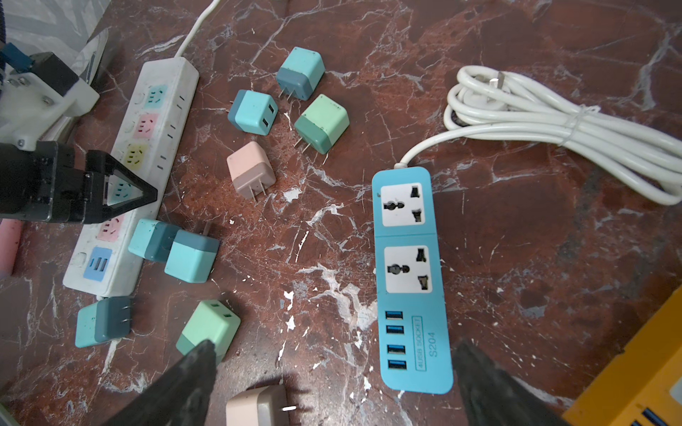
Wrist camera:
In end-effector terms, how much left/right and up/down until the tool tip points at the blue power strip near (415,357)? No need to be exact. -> Jog 6 centimetres right and 7 centimetres down.
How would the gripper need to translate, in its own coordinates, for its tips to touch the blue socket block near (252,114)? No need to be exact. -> Looks like 10 centimetres left, 6 centimetres up and 23 centimetres forward.
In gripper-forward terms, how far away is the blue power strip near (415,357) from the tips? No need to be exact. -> 5 centimetres from the fingertips.
